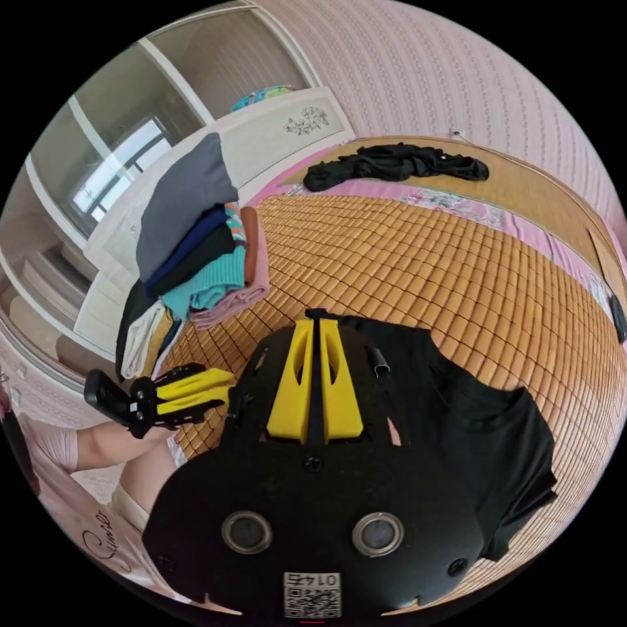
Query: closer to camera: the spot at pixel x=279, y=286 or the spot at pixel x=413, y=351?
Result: the spot at pixel x=413, y=351
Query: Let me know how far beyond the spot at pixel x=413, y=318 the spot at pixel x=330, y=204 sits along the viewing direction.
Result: about 10.9 inches
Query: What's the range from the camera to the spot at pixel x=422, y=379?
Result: about 8.8 inches
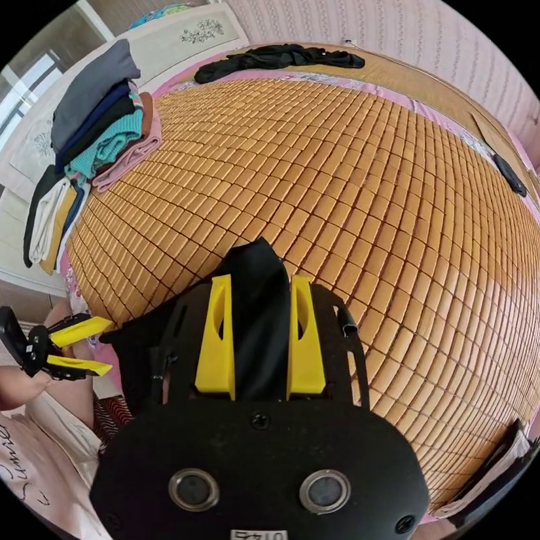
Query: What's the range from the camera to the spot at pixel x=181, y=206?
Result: about 11.8 inches
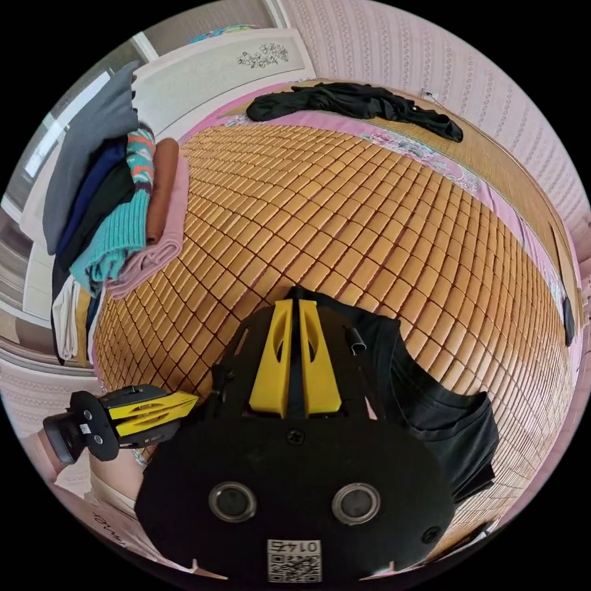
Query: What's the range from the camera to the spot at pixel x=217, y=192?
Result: about 11.5 inches
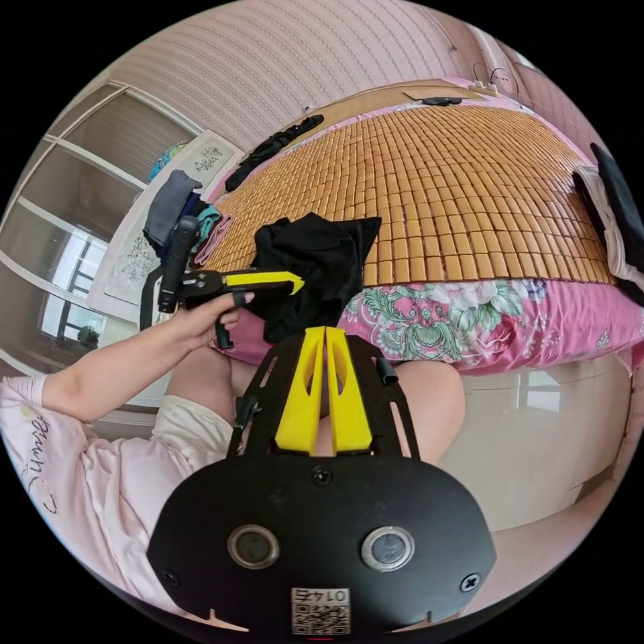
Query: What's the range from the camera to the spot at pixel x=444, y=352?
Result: about 9.0 inches
